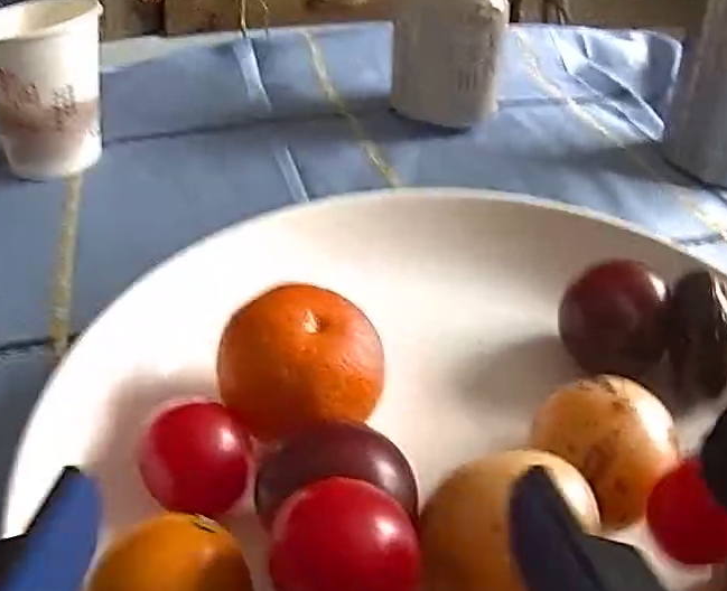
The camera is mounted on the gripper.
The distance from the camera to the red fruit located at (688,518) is 14.1cm.
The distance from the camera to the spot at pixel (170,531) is 13.0cm.
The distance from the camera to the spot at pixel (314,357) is 17.2cm.
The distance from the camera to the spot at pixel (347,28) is 47.6cm.
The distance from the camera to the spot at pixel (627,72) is 47.7cm.
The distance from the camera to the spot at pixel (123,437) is 17.7cm.
